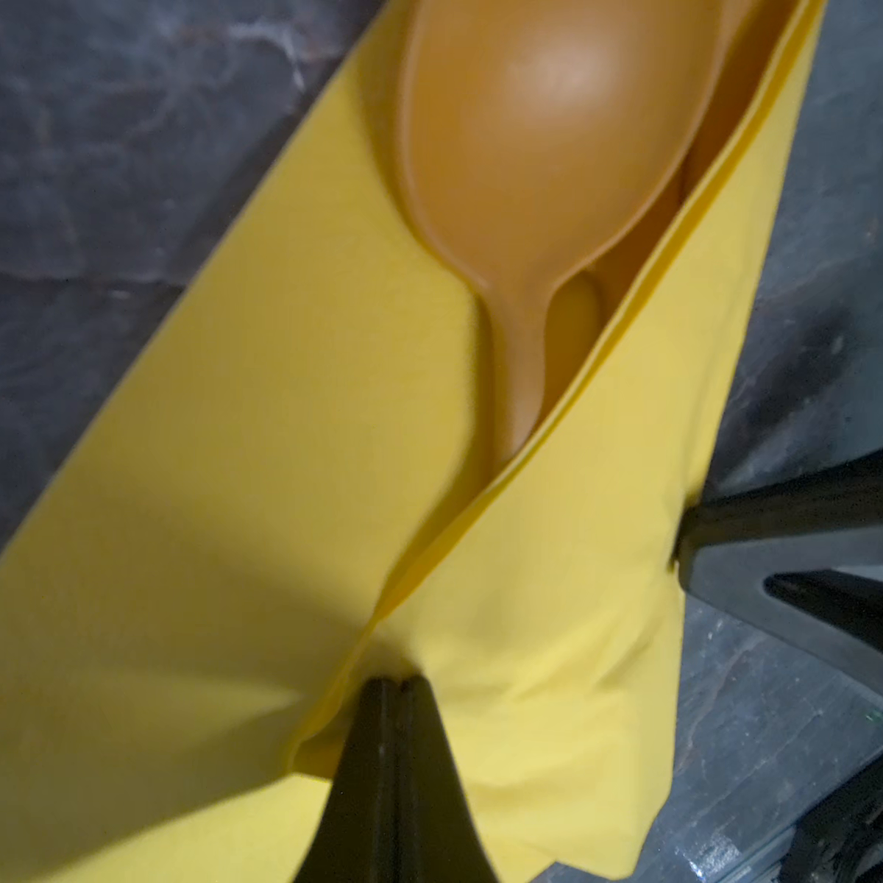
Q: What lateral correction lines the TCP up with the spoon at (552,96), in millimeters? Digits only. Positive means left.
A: -20
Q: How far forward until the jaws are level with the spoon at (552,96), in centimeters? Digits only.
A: 0.6
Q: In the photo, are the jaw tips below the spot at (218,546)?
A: yes
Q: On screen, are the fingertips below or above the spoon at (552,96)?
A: below
